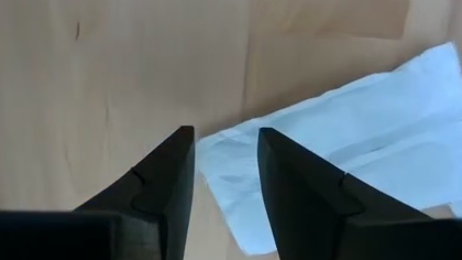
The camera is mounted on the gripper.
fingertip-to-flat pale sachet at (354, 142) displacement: right 4.3 cm; down 0.4 cm; forward 0.6 cm
